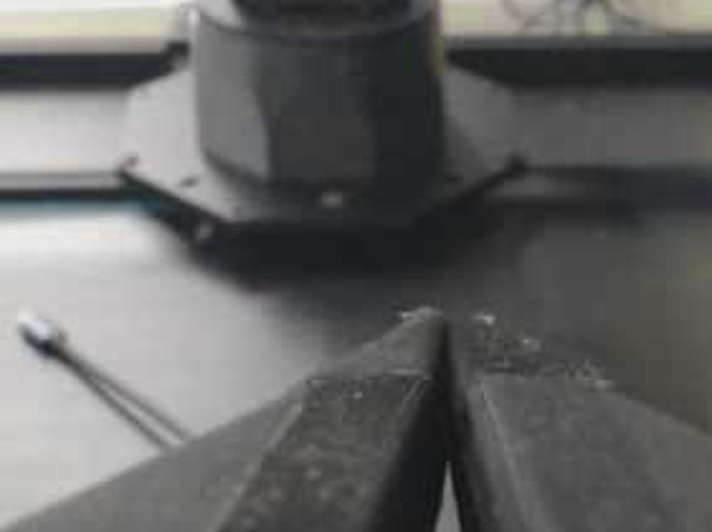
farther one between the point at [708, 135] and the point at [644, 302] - The point at [708, 135].
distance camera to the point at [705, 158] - 30.3 in.
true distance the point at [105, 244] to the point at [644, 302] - 8.8 in.
